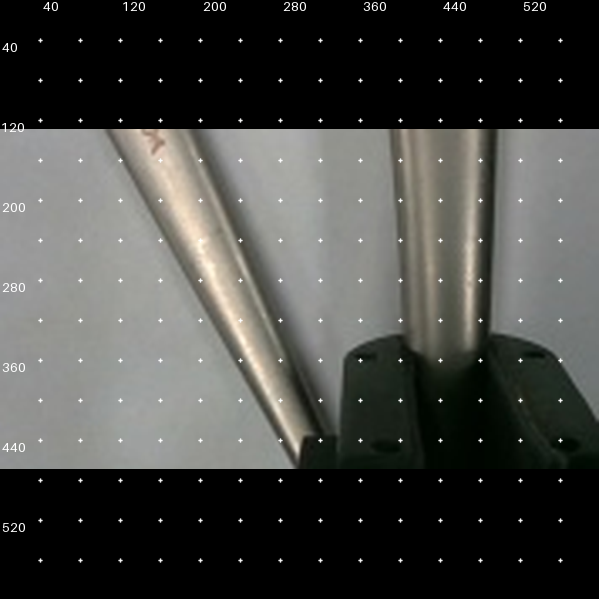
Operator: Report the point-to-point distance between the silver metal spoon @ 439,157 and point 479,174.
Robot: 0.005 m
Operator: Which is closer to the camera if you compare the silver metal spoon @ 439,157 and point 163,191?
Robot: the silver metal spoon @ 439,157
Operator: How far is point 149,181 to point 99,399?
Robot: 0.037 m
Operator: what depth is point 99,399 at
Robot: 0.124 m
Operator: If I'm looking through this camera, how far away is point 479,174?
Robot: 0.084 m
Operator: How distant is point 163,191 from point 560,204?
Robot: 0.062 m
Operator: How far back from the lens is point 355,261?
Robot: 0.117 m
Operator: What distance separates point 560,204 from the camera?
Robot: 0.112 m
